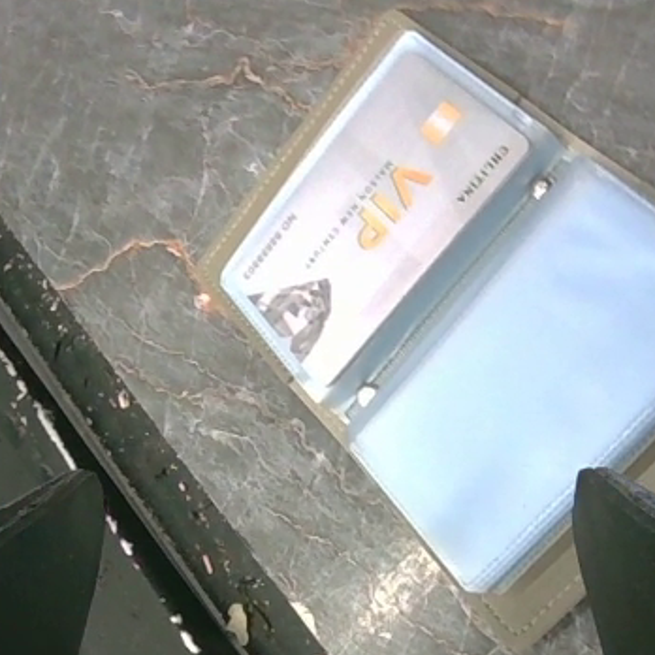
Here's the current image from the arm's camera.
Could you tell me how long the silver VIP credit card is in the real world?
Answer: 8.8 centimetres
